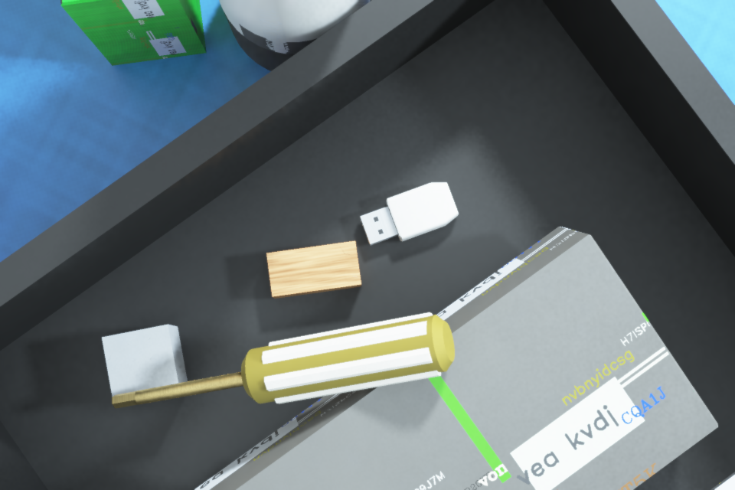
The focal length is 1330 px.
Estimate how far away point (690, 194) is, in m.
0.531
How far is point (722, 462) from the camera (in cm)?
52.3
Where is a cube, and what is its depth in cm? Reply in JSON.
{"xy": [144, 359], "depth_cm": 50.3}
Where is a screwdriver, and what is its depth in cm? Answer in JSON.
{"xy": [327, 363], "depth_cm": 46.3}
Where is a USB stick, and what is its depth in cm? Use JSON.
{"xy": [411, 213], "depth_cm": 52.3}
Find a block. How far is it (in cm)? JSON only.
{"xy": [314, 269], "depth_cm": 51.7}
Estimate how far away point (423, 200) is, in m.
0.524
